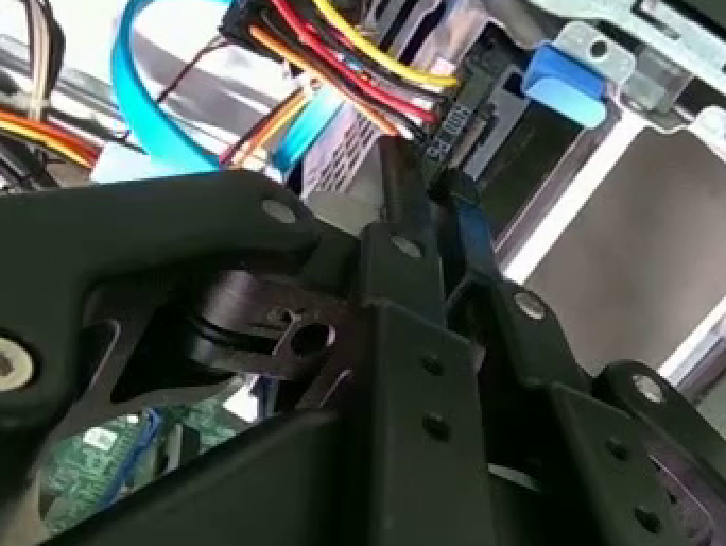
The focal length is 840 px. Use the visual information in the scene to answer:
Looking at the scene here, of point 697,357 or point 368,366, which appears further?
point 697,357

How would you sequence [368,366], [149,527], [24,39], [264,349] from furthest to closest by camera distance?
1. [24,39]
2. [264,349]
3. [368,366]
4. [149,527]

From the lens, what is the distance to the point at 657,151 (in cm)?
26.8

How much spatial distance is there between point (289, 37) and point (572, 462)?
0.414ft

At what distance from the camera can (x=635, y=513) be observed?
8.7 centimetres

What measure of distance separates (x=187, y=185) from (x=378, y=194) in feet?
0.155

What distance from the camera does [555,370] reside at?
114 mm

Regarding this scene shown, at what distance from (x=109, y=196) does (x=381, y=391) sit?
1.55 inches

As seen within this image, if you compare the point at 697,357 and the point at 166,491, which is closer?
the point at 166,491

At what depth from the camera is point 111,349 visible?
0.097 meters

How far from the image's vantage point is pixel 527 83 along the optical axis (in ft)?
0.531

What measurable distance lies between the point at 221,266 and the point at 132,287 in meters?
0.016

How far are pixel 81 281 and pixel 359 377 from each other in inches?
1.22

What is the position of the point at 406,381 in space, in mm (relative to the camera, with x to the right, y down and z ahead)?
(5, 11, 88)

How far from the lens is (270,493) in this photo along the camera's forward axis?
77 millimetres

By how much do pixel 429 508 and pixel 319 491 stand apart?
1.2cm

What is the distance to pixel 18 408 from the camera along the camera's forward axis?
6.6 cm

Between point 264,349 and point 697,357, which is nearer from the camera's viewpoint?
point 264,349

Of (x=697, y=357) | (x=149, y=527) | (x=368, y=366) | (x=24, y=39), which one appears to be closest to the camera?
(x=149, y=527)

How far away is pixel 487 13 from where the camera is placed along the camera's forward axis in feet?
0.568

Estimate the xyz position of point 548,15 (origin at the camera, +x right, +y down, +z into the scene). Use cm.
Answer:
(3.7, -5.1, 16.7)

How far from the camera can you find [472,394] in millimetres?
92

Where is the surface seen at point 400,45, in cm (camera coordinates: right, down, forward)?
(0.9, -5.8, 21.3)
